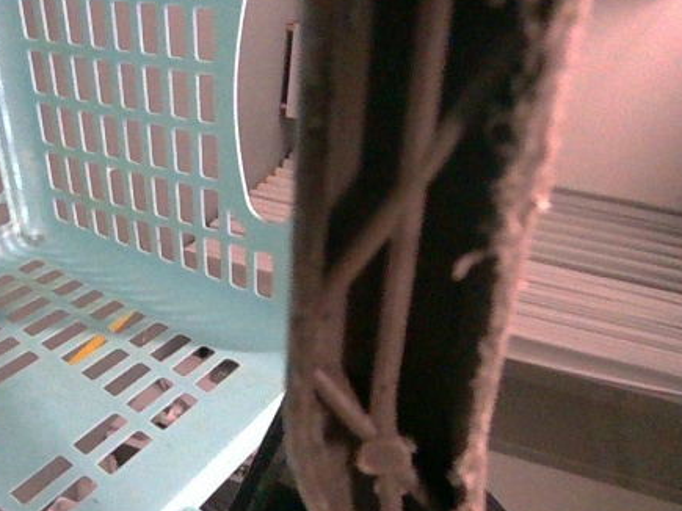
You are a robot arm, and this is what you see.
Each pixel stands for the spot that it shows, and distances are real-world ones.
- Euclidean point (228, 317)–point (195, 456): 91 mm
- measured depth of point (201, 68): 263 mm
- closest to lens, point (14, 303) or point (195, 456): point (195, 456)
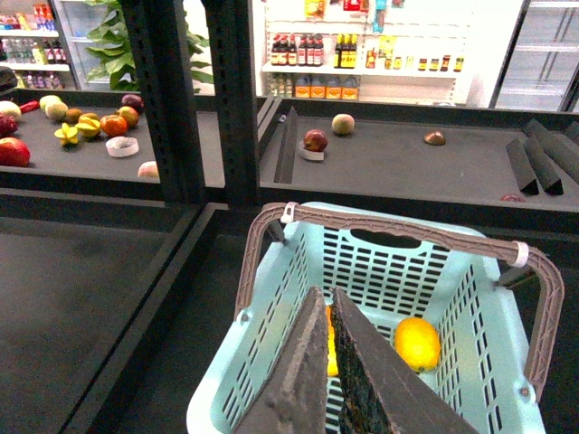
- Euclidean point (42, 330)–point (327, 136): 1073 mm
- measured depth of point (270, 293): 436 mm
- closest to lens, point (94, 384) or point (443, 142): point (94, 384)
